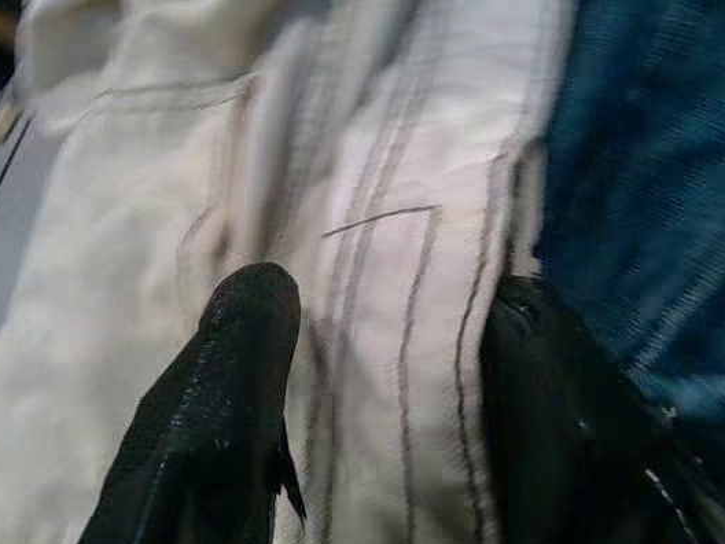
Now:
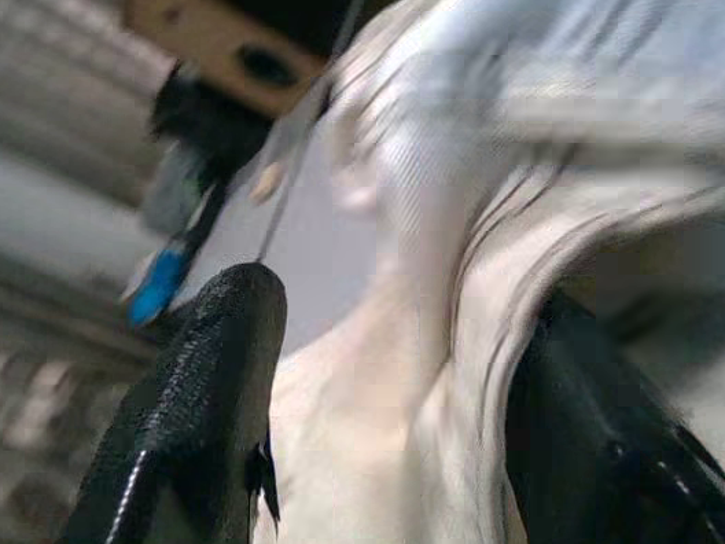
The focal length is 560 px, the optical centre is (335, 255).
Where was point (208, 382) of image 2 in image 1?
on the gripper
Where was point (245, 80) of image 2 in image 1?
out of view
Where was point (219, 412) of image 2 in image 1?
on the gripper
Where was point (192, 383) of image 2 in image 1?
on the gripper
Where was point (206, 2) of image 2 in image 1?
out of view
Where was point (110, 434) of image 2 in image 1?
on the gripper
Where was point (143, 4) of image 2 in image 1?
out of view
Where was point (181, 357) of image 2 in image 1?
on the gripper
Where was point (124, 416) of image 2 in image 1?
on the gripper
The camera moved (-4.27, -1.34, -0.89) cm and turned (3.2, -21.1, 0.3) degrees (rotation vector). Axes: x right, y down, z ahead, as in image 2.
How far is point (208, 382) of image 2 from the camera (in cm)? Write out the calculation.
Same point in image 1: it moves with the camera, so can't triangulate
Depth ≈ 6.5 cm
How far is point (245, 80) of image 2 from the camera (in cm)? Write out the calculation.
Same point in image 1: out of view, so can't triangulate
Depth ≈ 98.2 cm
